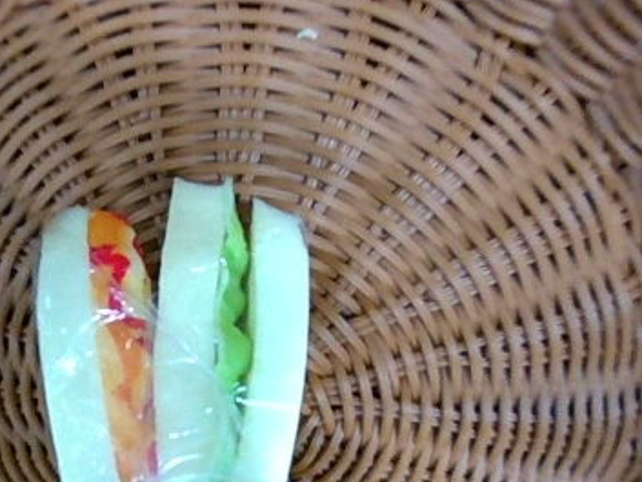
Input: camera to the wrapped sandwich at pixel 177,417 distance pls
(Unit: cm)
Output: Approximately 13.5 cm.
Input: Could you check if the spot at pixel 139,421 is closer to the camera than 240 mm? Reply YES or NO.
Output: YES
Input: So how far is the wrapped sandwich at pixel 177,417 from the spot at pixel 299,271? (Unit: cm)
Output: About 4.6 cm apart.
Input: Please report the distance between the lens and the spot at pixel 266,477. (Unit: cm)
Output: Looks like 13.9 cm.
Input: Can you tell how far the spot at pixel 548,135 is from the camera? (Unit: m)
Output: Maybe 0.174 m.
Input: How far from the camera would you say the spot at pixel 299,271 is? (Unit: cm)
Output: About 16.4 cm from the camera.
